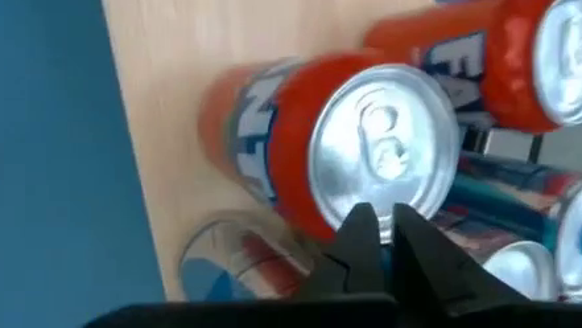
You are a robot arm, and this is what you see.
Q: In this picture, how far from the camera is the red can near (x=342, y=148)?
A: The red can near (x=342, y=148) has a depth from the camera of 0.129 metres.
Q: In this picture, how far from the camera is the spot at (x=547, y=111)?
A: The spot at (x=547, y=111) has a depth from the camera of 0.158 metres.
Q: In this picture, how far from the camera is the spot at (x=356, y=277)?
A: The spot at (x=356, y=277) has a depth from the camera of 0.067 metres.
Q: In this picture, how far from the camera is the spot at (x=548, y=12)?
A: The spot at (x=548, y=12) has a depth from the camera of 0.149 metres.
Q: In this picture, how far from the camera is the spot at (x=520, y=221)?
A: The spot at (x=520, y=221) has a depth from the camera of 0.158 metres.
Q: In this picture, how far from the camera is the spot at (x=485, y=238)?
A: The spot at (x=485, y=238) has a depth from the camera of 0.145 metres.
